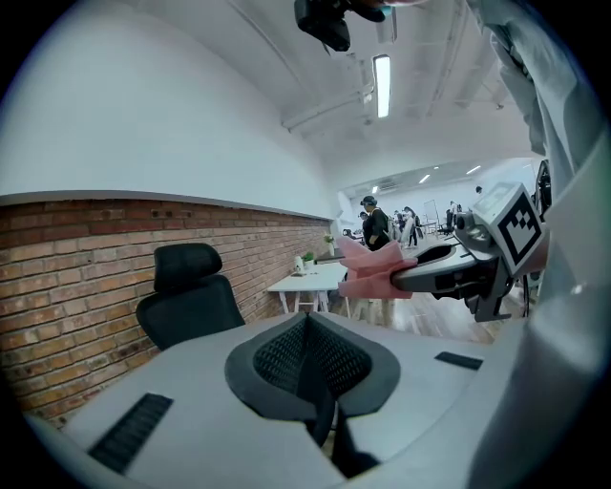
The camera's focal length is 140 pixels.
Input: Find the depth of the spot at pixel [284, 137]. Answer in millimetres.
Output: 2010 millimetres
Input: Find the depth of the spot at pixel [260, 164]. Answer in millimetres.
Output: 1327 millimetres
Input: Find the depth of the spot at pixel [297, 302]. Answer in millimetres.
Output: 1247 millimetres
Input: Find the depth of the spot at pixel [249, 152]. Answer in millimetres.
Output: 1201 millimetres
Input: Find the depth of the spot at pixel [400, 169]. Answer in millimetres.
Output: 3031 millimetres
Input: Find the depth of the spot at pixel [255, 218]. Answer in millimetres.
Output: 1355 millimetres
